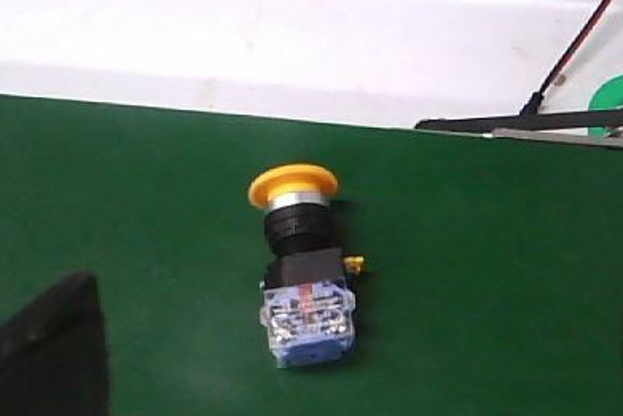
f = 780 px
Where does the green tray at (499, 244) sit laterally compared with the fingertips (centimeters)? No need to be exact. Don't use digits.

Six centimetres right.

Please estimate how far the green tray at (499, 244) lies ahead of the gripper tips along its pointing axis. In centimeters, please. No need to be exact. Don't use digits.

Twenty centimetres.

